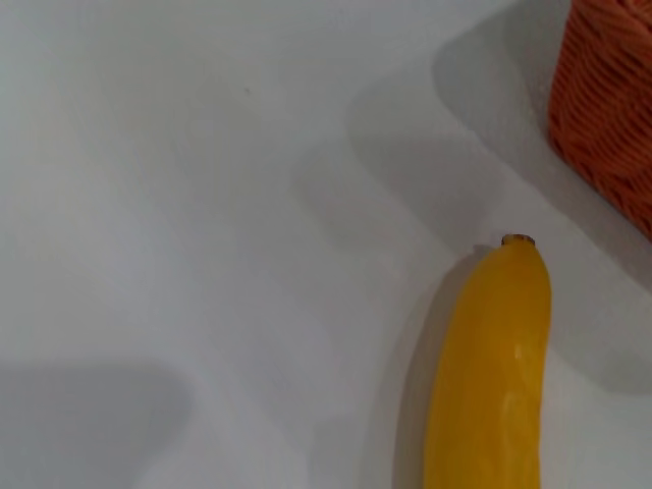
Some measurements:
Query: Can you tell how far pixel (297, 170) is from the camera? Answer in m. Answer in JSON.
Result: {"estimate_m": 0.291}
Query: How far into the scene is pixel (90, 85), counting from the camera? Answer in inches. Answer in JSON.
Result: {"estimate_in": 11.3}
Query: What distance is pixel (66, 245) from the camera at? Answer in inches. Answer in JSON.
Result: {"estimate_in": 9.8}
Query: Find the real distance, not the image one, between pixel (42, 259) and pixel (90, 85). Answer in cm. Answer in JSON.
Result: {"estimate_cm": 9.1}
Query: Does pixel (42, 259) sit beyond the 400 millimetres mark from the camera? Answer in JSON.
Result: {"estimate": false}
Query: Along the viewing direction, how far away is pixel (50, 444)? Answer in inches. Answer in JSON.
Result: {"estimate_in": 8.4}
